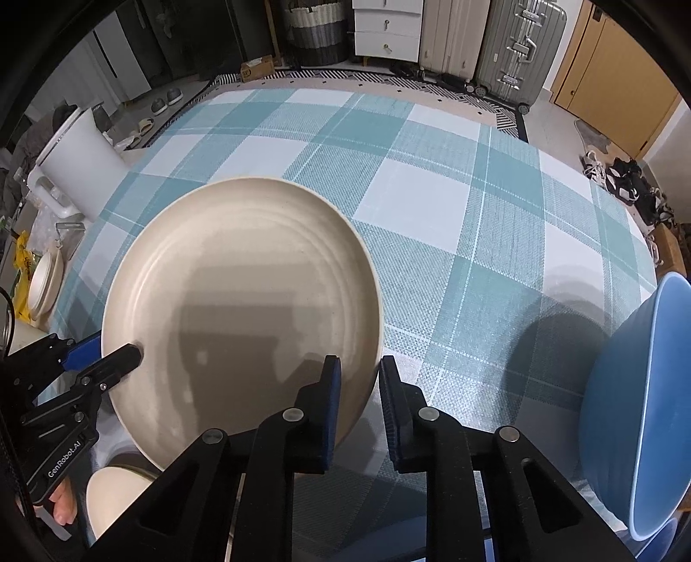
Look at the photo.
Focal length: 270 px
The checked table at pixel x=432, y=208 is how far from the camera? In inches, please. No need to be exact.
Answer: Its depth is about 8 inches.
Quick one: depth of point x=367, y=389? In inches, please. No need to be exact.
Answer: Around 5 inches.
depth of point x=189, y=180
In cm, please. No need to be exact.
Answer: The depth is 22 centimeters.
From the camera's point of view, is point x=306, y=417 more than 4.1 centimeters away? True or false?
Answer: true
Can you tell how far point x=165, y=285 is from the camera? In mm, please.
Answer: About 151 millimeters from the camera.
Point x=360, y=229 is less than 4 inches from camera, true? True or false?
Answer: false
